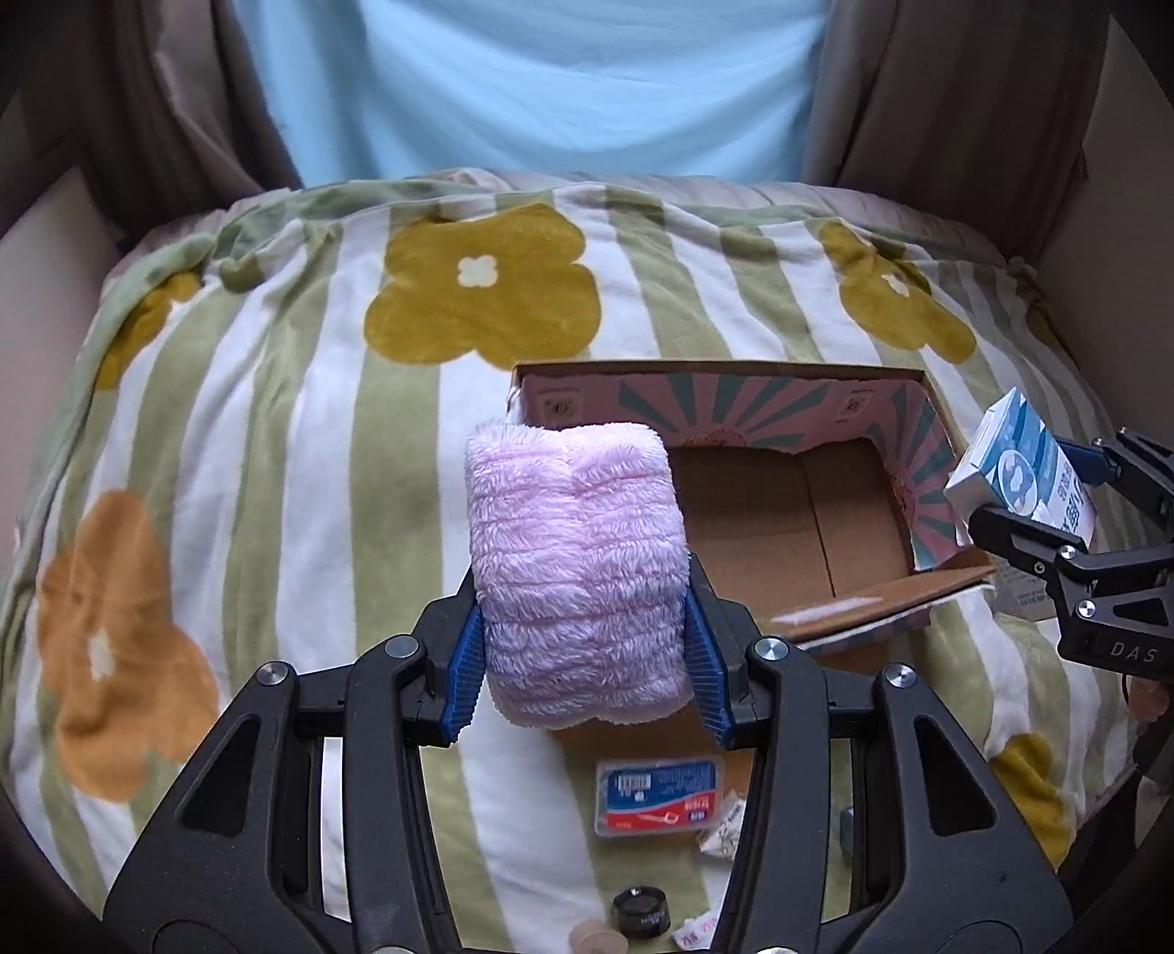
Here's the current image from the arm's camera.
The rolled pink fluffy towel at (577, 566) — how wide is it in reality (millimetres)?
48 millimeters, roughly.
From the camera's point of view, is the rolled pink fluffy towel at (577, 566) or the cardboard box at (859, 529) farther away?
The cardboard box.
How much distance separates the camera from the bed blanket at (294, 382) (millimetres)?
I'd estimate 357 millimeters.
